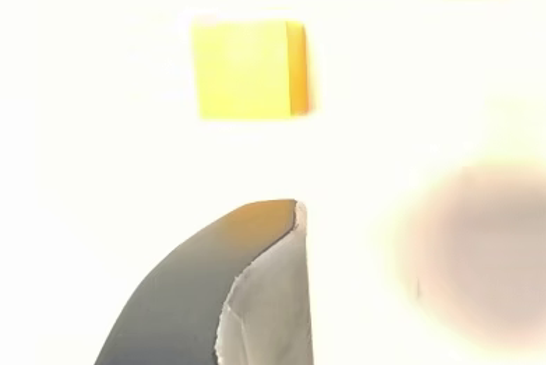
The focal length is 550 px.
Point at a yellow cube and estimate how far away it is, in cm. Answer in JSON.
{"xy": [252, 73], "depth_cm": 22.1}
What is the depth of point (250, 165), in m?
0.276
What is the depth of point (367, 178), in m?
0.267
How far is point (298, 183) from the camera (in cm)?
27.5
